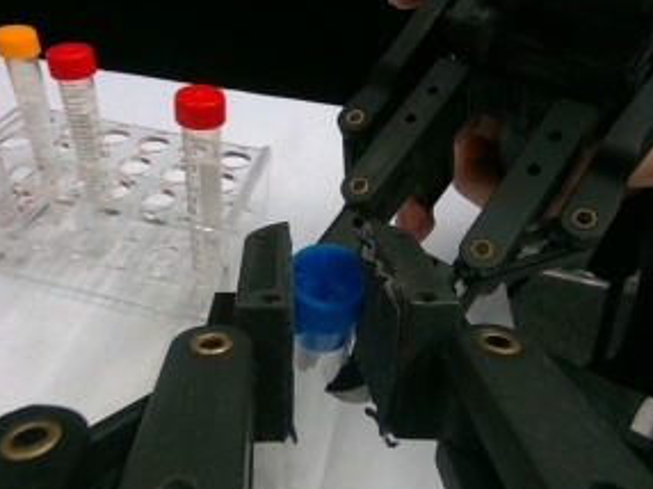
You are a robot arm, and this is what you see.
Starting at the camera, which would the arm touch after the longer straight move, the blue-capped tube or the red screw cap @ x=199, y=99? Format: JSON
=> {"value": "the red screw cap"}
If the blue-capped tube were put where the red screw cap @ x=199, y=99 is and the red screw cap @ x=199, y=99 where the blue-capped tube is, would the red screw cap @ x=199, y=99 be moving toward the camera? Format: JSON
=> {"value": "yes"}
Is a rightward sweep from the image centre the one that risks meeting the red screw cap @ x=199, y=99? Format: JSON
=> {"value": "no"}
An arrow drawn on the photo from the blue-capped tube to the red screw cap @ x=199, y=99 points which way horizontally, left or right? Format: JSON
=> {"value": "left"}
